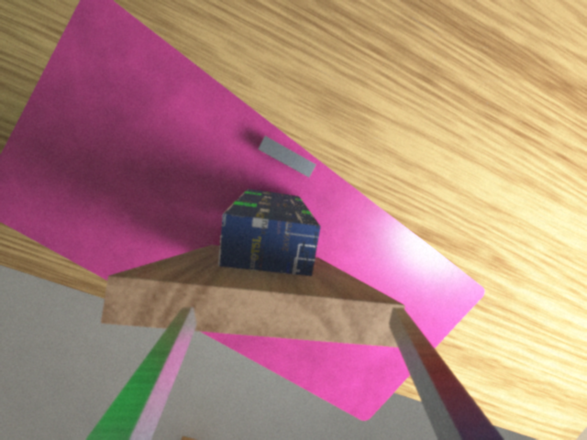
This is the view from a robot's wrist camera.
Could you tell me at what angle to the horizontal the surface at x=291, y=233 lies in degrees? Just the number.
0
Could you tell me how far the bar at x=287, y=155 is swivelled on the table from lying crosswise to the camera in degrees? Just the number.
28
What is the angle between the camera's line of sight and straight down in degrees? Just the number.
14
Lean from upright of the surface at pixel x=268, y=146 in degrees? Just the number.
90
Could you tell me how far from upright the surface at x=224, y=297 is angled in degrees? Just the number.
75
